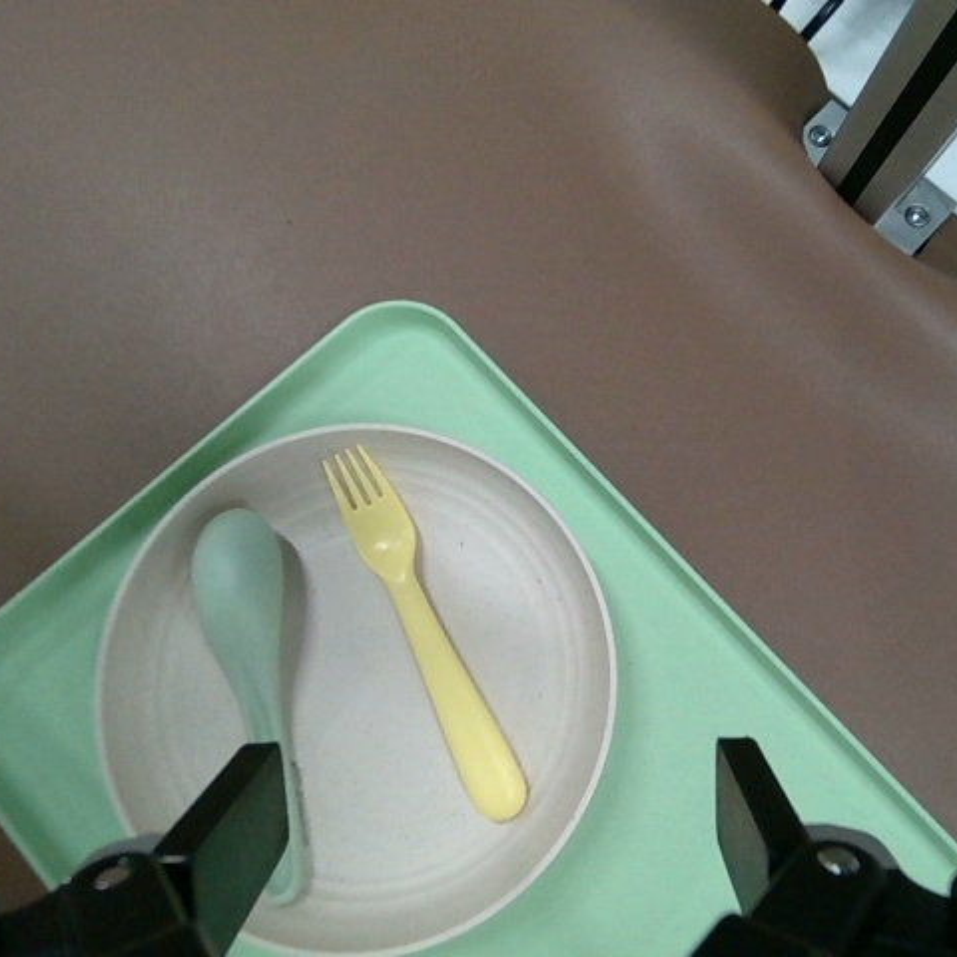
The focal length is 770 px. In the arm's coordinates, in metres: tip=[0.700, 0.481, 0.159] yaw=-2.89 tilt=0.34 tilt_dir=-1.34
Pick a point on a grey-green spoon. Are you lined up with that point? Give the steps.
Grey-green spoon: at (236, 577)
Spot straight below the gripper: (522, 712)
Offset right in the image ≈ -0.109 m
Offset up in the image ≈ 0.053 m
Image right, in the arm's axes = (cos(yaw), sin(yaw)) = (cos(-2.89), sin(-2.89)) = (-0.969, -0.249)
Image up, in the arm's axes = (-sin(yaw), cos(yaw)) = (0.249, -0.969)
Move = offset right · image right + offset up · image up = -0.109 · (-0.969, -0.249) + 0.053 · (0.249, -0.969) = (0.119, -0.024) m
Goal = tip + move = (0.700, 0.481) + (0.119, -0.024) = (0.819, 0.457) m
Distance to move = √(0.119² + (-0.024)²) = 0.121 m
Lined up (within 0.02 m)? 0.121 ≥ 0.02, so no
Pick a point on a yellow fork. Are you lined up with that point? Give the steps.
Yellow fork: at (377, 519)
Spot straight below the gripper: (522, 712)
Offset right in the image ≈ -0.058 m
Offset up in the image ≈ 0.078 m
Image right, in the arm's axes = (cos(yaw), sin(yaw)) = (cos(-2.89), sin(-2.89)) = (-0.969, -0.249)
Image up, in the arm's axes = (-sin(yaw), cos(yaw)) = (0.249, -0.969)
Move = offset right · image right + offset up · image up = -0.058 · (-0.969, -0.249) + 0.078 · (0.249, -0.969) = (0.076, -0.061) m
Goal = tip + move = (0.700, 0.481) + (0.076, -0.061) = (0.776, 0.420) m
Distance to move = √(0.076² + (-0.061)²) = 0.097 m
Lined up (within 0.02 m)? 0.097 ≥ 0.02, so no
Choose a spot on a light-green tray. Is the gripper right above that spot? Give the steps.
Light-green tray: at (638, 886)
Spot straight below the gripper: (522, 712)
Offset right in the image ≈ 0.045 m
Offset up in the image ≈ -0.068 m
Image right, in the arm's axes = (cos(yaw), sin(yaw)) = (cos(-2.89), sin(-2.89)) = (-0.969, -0.249)
Image up, in the arm's axes = (-sin(yaw), cos(yaw)) = (0.249, -0.969)
Move = offset right · image right + offset up · image up = 0.045 · (-0.969, -0.249) + (-0.068) · (0.249, -0.969) = (-0.061, 0.055) m
Goal = tip + move = (0.700, 0.481) + (-0.061, 0.055) = (0.639, 0.536) m
Distance to move = √((-0.061)² + 0.055²) = 0.082 m
Lined up (within 0.02 m)? 0.082 ≥ 0.02, so no
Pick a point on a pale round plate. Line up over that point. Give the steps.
Pale round plate: at (409, 868)
Spot straight below the gripper: (522, 712)
Offset right in the image ≈ -0.044 m
Offset up in the image ≈ -0.059 m
Image right, in the arm's axes = (cos(yaw), sin(yaw)) = (cos(-2.89), sin(-2.89)) = (-0.969, -0.249)
Image up, in the arm's axes = (-sin(yaw), cos(yaw)) = (0.249, -0.969)
Move = offset right · image right + offset up · image up = -0.044 · (-0.969, -0.249) + (-0.059) · (0.249, -0.969) = (0.028, 0.068) m
Goal = tip + move = (0.700, 0.481) + (0.028, 0.068) = (0.728, 0.549) m
Distance to move = √(0.028² + 0.068²) = 0.074 m
Lined up already (within 0.02 m)? 0.074 ≥ 0.02, so no
